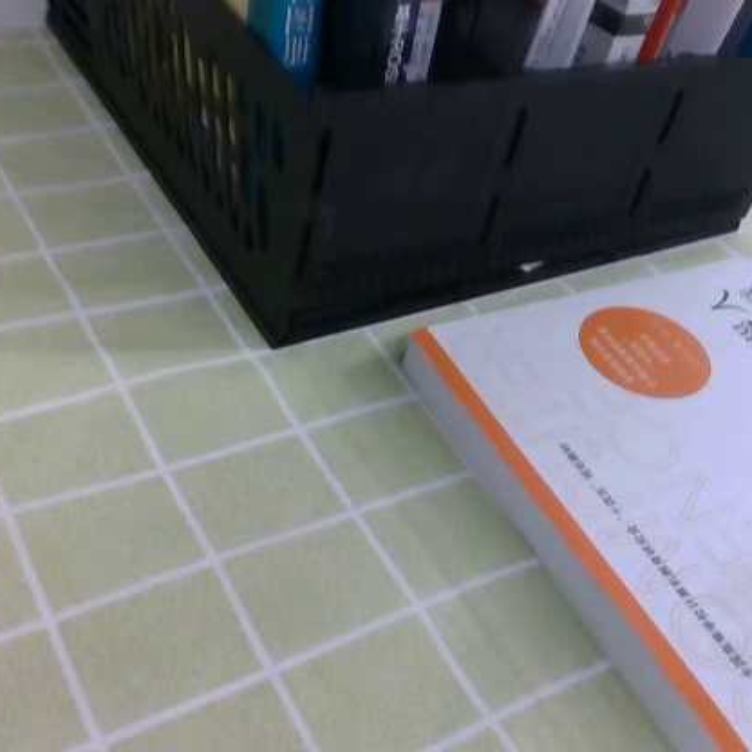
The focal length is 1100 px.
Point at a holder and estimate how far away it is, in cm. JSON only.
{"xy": [347, 210], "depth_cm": 37.9}
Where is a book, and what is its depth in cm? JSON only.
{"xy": [667, 422], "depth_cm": 39.3}
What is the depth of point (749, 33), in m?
0.47
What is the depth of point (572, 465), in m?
0.37
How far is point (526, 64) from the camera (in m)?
0.40
